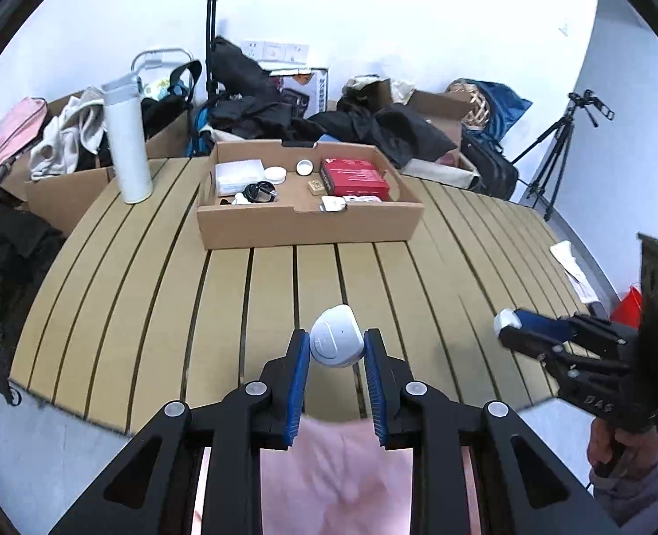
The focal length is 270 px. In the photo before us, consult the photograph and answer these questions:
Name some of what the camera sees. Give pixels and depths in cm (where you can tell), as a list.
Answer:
- frosted clear plastic box [240,175]
- table [160,295]: 28.4 cm
- coiled black cable [260,192]
- flat red rectangular box [354,176]: 46.1 cm
- black tripod [555,162]: 89.8 cm

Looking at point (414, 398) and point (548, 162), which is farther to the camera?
point (548, 162)

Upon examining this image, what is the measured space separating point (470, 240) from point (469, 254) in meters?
0.05

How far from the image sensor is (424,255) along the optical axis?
414 mm

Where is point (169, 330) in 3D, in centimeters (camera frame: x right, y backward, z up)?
(-17.5, -25.9, -6.9)

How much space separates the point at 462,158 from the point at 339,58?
1.888ft

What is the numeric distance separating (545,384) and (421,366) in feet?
0.71

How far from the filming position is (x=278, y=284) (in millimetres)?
329

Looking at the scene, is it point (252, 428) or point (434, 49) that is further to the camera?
point (434, 49)

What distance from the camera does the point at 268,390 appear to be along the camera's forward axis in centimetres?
7.5

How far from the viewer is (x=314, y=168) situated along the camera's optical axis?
50.8 cm

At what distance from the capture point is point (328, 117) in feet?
2.49

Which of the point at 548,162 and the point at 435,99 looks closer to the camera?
the point at 435,99

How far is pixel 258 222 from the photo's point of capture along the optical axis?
0.33 m

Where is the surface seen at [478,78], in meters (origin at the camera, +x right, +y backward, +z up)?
(0.621, -0.815, 0.792)

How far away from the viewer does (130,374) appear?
0.21 meters

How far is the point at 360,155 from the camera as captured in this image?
0.51m

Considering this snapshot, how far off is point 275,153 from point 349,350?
0.44 meters
